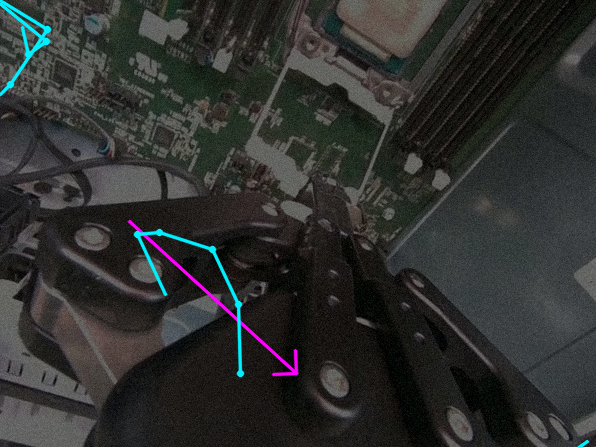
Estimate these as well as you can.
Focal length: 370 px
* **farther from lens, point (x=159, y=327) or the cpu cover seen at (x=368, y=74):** cpu cover seen at (x=368, y=74)
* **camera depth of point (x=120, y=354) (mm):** 62
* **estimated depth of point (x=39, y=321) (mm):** 70
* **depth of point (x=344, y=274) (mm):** 95
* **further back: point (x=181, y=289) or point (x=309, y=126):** point (x=309, y=126)
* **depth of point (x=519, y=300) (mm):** 272
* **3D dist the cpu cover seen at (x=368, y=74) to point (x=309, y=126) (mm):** 42
